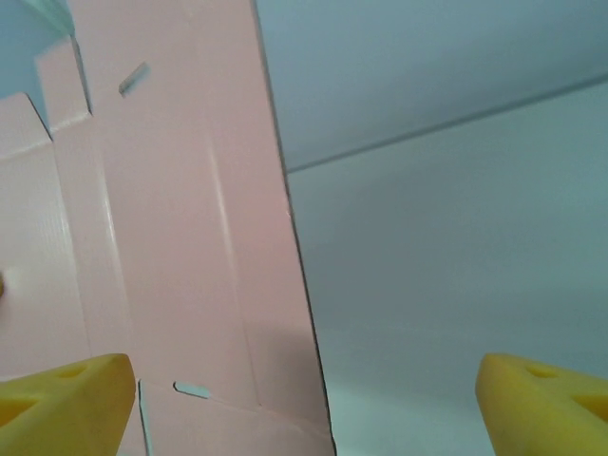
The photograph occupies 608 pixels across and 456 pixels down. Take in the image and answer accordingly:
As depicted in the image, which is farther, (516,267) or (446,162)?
(446,162)

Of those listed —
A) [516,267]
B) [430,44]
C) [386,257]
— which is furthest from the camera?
[430,44]

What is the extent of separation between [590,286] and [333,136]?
526mm

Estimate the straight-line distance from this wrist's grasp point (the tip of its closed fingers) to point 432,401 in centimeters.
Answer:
25.9

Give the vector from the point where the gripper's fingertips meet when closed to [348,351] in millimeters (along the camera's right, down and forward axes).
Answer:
(44, 95, 297)

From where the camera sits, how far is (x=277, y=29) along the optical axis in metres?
0.594

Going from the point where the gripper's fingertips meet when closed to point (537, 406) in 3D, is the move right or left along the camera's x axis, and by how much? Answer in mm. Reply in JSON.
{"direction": "right", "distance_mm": 44}

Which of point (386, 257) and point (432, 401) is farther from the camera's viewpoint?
point (386, 257)

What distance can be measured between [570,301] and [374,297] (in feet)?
0.604

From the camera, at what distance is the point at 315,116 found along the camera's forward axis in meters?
0.713

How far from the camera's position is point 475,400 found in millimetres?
285

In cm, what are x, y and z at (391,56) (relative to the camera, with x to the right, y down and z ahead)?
(13.0, -25.9, 55.8)

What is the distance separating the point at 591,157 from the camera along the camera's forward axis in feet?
1.200

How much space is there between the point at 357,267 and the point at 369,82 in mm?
324

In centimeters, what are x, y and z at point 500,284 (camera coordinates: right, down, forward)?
(17.8, 5.2, 33.7)

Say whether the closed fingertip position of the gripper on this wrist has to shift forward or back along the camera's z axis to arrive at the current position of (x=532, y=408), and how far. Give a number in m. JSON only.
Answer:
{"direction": "back", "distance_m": 0.020}

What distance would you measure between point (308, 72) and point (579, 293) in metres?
0.519

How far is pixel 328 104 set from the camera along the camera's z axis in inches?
26.72

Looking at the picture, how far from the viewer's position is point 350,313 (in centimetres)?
42.3

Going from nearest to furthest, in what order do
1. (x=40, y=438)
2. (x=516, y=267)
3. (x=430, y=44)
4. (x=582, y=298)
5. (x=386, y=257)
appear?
(x=40, y=438) < (x=582, y=298) < (x=516, y=267) < (x=386, y=257) < (x=430, y=44)

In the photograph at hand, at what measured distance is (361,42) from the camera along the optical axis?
0.558 m

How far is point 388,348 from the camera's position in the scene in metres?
0.364

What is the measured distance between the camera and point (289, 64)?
2.100 ft

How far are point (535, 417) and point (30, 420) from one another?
0.092 m

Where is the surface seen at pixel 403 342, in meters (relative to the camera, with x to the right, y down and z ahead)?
(0.094, 0.111, 0.358)

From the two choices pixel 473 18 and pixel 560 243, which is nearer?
pixel 560 243

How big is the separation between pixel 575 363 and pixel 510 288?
0.259 ft
